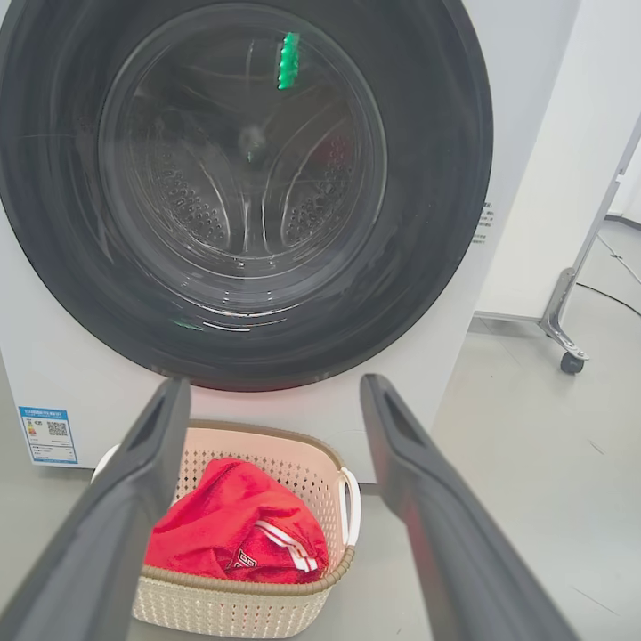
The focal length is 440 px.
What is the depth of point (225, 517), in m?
0.49
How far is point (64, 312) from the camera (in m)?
0.51
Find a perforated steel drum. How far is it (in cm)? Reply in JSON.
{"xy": [241, 195], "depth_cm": 48.8}
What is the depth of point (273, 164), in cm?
47.1
